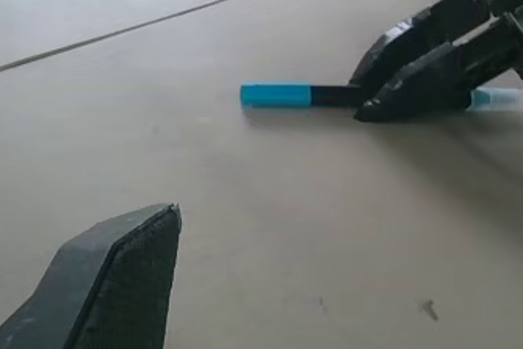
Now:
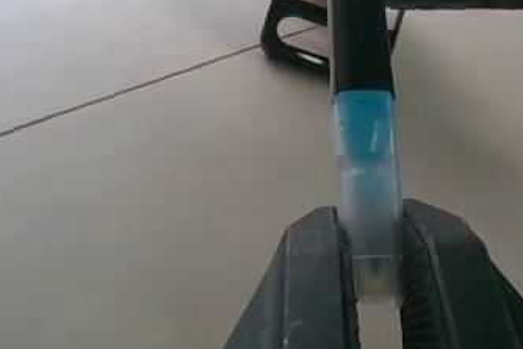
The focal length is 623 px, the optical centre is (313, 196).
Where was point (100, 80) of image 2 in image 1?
out of view
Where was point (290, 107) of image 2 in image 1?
out of view
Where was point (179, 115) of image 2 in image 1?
out of view
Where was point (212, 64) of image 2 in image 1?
out of view
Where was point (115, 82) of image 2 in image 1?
out of view
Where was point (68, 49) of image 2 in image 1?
out of view
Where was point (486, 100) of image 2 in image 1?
out of view
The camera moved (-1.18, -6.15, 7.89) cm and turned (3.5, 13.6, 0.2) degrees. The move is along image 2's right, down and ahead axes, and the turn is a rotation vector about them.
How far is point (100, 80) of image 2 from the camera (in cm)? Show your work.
Same point in image 1: out of view, so can't triangulate
Depth ≈ 29.9 cm
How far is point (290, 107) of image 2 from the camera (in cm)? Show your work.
Same point in image 1: out of view, so can't triangulate
Depth ≈ 33.6 cm
